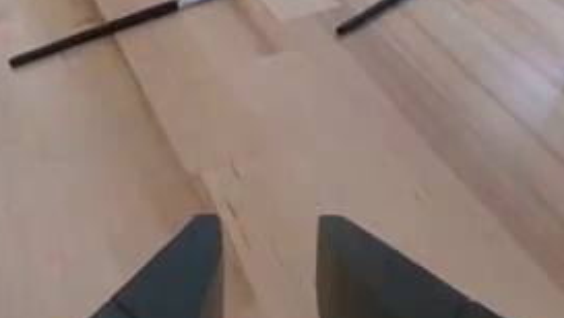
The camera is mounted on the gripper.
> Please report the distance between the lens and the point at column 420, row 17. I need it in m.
0.402 m
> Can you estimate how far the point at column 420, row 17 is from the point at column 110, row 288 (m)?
0.244 m
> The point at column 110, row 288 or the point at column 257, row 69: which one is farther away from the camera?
The point at column 257, row 69
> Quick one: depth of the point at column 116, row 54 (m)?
0.366 m
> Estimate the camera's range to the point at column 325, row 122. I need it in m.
0.336 m
